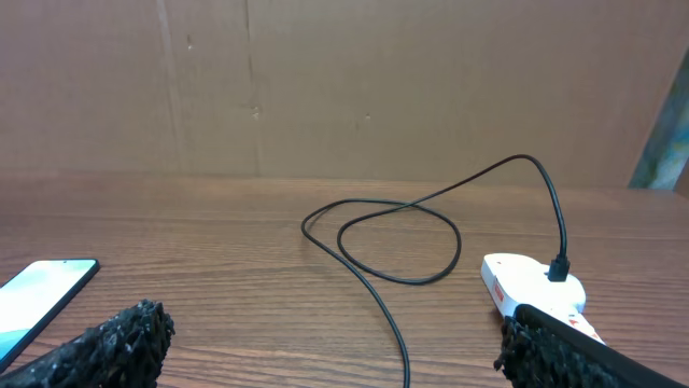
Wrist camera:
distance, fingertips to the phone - 15.9 in
